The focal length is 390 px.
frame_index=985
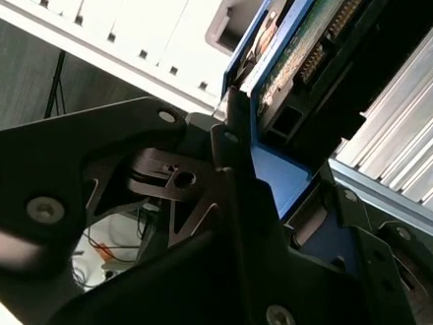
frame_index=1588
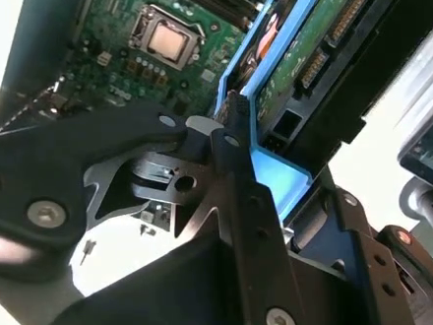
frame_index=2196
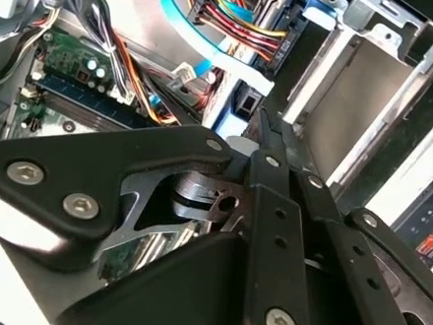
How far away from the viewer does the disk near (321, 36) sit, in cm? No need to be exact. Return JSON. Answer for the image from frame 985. {"estimate_cm": 11}
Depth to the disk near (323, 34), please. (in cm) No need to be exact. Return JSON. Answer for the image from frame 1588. {"estimate_cm": 12}
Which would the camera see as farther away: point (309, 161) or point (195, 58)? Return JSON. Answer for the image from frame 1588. {"estimate": "point (195, 58)"}
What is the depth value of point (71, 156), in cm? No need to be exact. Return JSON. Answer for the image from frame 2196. {"estimate_cm": 8}
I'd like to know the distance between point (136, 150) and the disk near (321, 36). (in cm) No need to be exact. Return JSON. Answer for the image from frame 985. {"estimate_cm": 6}
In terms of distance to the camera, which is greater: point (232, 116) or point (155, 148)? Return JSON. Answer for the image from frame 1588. {"estimate": "point (232, 116)"}
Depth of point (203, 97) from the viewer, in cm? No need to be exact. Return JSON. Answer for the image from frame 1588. {"estimate_cm": 46}
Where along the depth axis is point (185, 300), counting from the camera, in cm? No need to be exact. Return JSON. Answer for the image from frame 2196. {"estimate_cm": 7}
